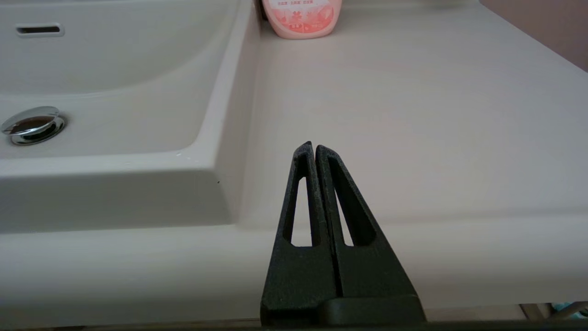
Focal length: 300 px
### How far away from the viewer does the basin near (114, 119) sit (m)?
0.388

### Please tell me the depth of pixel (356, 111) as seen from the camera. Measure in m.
0.294

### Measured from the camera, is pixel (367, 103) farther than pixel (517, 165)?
Yes.

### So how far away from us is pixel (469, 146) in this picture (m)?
0.255

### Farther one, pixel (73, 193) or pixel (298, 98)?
pixel (298, 98)

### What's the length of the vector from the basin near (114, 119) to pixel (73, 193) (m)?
0.249

